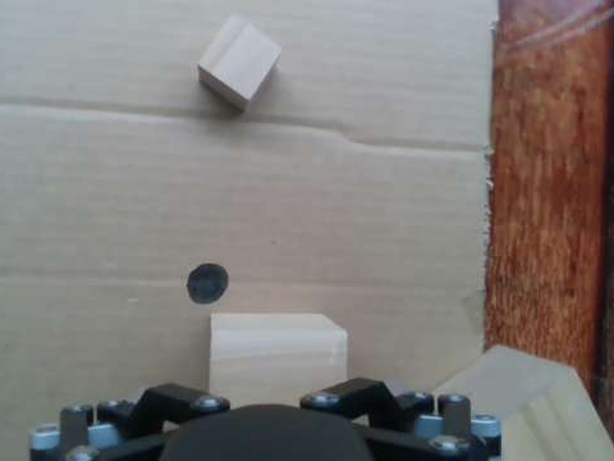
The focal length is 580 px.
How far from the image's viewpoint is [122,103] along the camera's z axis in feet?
0.97

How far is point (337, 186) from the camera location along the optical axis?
317 mm

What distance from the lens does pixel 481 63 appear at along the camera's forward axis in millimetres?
333

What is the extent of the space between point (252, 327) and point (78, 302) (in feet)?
0.33

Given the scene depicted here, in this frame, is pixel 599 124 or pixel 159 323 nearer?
pixel 159 323

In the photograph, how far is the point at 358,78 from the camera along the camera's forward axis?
31.9cm

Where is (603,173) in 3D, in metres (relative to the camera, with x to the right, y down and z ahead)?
(0.173, -0.033, 0.351)

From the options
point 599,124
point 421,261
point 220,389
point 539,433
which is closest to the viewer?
point 220,389

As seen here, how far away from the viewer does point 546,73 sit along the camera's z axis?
0.34 meters

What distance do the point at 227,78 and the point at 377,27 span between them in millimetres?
98

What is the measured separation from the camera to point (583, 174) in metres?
0.35

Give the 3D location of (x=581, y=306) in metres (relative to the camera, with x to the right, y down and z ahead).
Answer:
(0.160, 0.044, 0.350)

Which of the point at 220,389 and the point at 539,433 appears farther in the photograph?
the point at 539,433

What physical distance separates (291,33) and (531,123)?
0.15 metres

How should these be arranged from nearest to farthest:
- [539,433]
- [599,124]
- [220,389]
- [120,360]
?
1. [220,389]
2. [539,433]
3. [120,360]
4. [599,124]

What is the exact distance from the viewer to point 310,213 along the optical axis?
0.32 m

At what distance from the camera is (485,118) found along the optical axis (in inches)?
13.13

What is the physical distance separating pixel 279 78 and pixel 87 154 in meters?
0.11

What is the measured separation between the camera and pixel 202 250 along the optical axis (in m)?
0.30

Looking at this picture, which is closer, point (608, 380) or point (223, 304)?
point (223, 304)

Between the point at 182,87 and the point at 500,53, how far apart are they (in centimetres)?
18.2

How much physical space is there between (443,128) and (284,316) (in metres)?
0.14

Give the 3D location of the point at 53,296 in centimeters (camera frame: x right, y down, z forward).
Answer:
(-13.1, 3.4, 29.3)
